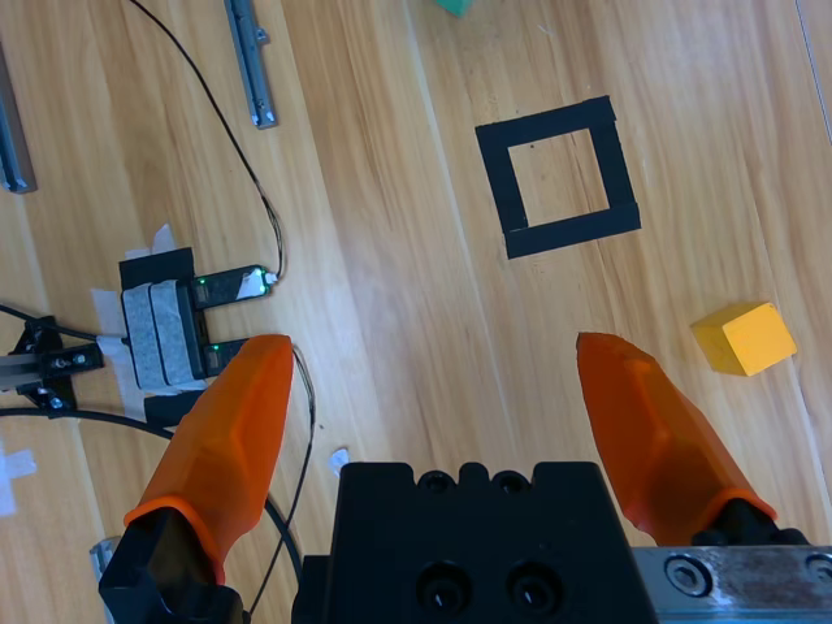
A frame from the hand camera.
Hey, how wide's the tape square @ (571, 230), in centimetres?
It measures about 10.2 centimetres.
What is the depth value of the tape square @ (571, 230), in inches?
Estimated at 14.9 inches.
